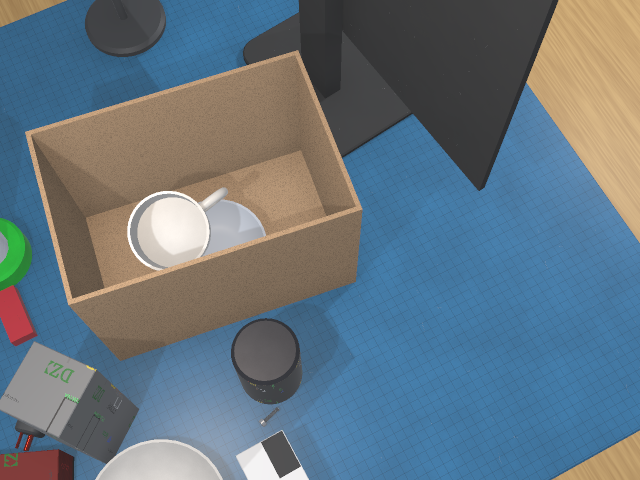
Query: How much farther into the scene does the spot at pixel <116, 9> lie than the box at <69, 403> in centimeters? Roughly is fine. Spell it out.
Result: Thirty-seven centimetres
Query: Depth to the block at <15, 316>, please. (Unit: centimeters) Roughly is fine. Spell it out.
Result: One hundred two centimetres
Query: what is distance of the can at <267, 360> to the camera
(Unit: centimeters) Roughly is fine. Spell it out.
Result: Ninety-one centimetres
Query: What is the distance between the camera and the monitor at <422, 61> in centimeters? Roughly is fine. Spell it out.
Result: Eighty-nine centimetres
